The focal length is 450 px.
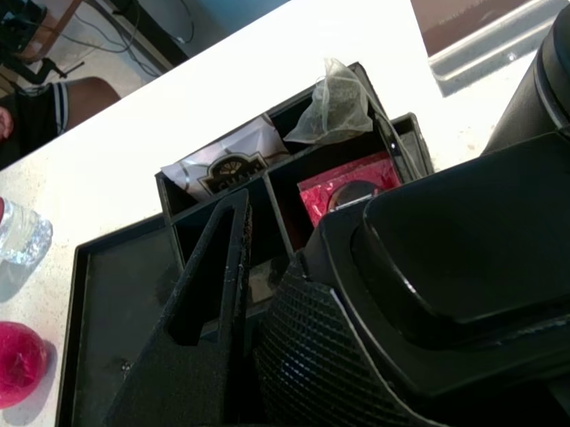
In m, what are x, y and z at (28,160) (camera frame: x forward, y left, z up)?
(0.640, 0.370, 0.076)

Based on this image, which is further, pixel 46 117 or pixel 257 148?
pixel 46 117

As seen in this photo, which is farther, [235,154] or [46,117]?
[46,117]

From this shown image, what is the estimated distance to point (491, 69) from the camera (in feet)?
1.188

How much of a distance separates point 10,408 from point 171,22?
5.452 feet

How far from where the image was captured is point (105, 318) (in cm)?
42.6

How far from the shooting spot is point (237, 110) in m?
0.485

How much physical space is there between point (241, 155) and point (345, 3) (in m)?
0.255

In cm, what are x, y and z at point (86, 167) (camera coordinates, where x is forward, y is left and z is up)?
(56.3, 25.0, 5.7)

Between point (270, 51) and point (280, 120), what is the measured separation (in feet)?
0.725

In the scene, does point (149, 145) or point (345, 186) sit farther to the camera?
point (149, 145)

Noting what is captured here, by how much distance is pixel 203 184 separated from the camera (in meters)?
0.336

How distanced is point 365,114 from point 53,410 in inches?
15.47

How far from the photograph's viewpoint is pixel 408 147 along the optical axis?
357 millimetres

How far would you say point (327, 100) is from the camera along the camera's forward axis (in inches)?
10.49

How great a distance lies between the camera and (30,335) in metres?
0.420

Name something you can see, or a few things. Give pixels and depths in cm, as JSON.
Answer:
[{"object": "black tray", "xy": [108, 322], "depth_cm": 42.2}, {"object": "black divided box", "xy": [275, 176], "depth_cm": 30.9}, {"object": "tea bag", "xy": [333, 106], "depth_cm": 27.2}]

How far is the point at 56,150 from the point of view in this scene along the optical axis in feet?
2.024
